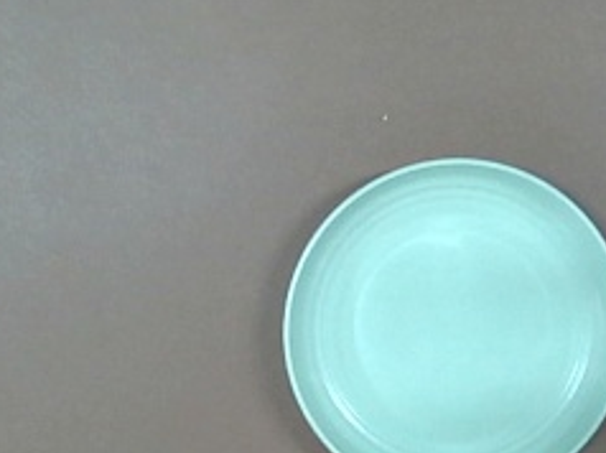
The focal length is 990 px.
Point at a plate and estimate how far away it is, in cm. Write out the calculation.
Location: (457, 314)
Edges: (336, 211), (577, 452)
Size in pixels = sqrt((577 - 336)^2 + (452 - 211)^2) = 341 px
Real size ≈ 18.0 cm
Depth = focal length * real size / size in pixels = 990 * 18.0 / 341 = 52.3 cm
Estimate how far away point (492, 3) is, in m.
0.51
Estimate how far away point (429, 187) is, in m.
0.52
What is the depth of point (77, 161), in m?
0.52
